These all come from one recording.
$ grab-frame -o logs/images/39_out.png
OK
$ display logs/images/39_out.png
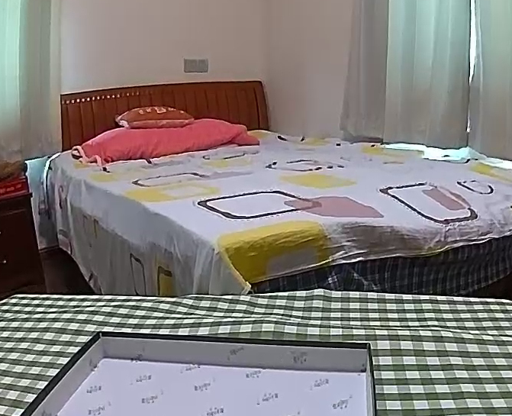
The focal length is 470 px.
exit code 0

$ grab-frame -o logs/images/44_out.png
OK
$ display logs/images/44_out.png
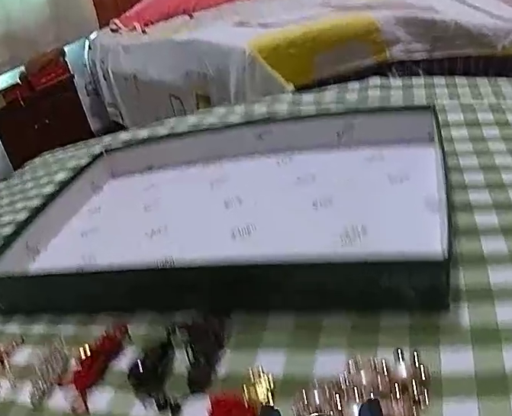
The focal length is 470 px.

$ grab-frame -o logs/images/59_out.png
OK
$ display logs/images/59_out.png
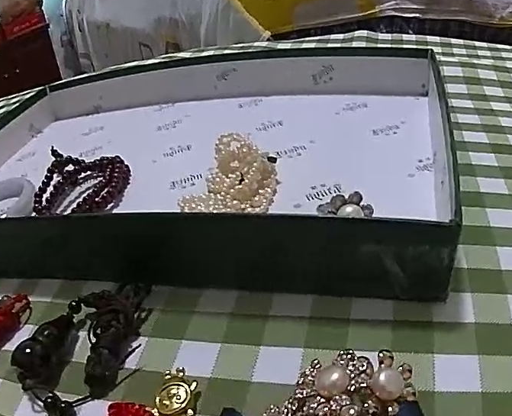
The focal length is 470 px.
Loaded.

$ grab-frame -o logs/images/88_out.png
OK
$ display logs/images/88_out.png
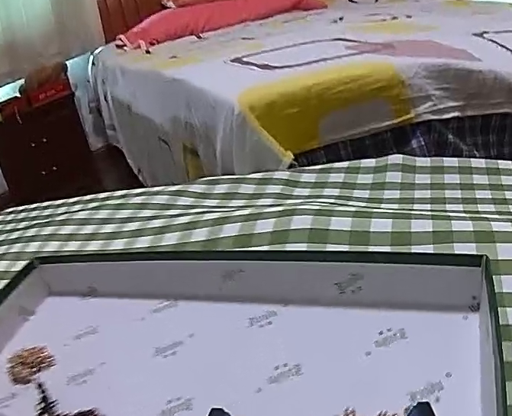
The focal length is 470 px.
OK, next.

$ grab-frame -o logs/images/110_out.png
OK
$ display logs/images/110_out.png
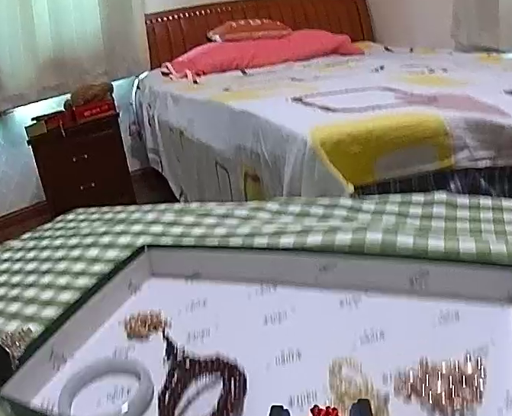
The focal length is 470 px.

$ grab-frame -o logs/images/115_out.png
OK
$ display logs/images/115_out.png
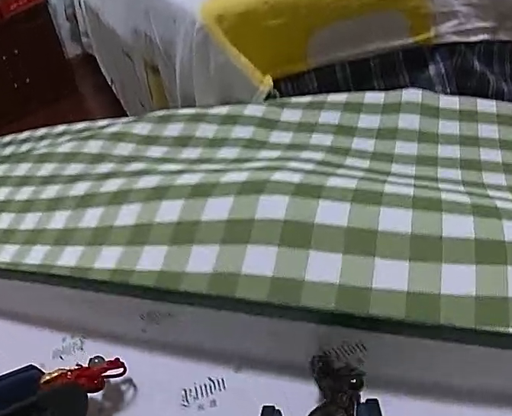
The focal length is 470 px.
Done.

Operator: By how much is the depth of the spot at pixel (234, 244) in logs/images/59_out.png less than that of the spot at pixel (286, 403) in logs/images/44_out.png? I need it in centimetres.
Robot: 2.5
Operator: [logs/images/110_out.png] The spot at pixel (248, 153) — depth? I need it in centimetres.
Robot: 80.8
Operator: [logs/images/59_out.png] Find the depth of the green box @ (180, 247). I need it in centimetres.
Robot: 16.6
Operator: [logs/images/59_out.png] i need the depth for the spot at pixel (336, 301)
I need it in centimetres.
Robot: 16.0
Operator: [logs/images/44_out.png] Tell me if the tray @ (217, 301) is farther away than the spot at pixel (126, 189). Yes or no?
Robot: No
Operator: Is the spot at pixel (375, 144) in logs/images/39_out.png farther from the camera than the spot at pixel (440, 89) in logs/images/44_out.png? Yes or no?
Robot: Yes
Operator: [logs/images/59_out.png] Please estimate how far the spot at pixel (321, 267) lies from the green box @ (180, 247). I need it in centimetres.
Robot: 5.1
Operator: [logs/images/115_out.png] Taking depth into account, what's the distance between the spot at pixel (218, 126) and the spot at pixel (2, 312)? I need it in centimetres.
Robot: 19.6
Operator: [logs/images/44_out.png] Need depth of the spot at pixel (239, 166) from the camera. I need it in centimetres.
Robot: 40.9
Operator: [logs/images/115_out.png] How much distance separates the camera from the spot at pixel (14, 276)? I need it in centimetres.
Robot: 19.2
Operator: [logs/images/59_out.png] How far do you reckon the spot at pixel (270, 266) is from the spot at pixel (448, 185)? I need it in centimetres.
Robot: 7.3
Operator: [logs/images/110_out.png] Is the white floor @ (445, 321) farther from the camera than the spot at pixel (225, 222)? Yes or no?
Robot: No
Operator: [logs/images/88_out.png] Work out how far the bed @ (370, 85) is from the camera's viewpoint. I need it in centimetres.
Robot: 54.1
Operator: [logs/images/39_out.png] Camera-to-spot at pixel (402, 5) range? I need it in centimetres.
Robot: 194.3
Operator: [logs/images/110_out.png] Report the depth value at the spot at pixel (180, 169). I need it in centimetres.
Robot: 149.4
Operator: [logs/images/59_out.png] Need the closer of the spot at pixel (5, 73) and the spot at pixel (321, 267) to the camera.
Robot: spot at pixel (321, 267)
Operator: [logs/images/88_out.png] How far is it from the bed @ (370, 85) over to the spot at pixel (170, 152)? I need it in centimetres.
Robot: 43.4
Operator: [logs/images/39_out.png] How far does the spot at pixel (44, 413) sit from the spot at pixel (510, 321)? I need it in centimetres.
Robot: 63.1
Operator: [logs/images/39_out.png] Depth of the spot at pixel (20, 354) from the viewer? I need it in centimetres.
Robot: 55.0
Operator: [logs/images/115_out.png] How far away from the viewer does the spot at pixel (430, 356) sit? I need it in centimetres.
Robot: 13.3
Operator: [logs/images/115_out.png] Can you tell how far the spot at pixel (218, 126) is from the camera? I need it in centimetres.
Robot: 34.0
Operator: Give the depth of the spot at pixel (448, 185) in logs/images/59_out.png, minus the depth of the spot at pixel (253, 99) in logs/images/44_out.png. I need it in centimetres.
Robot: -49.0
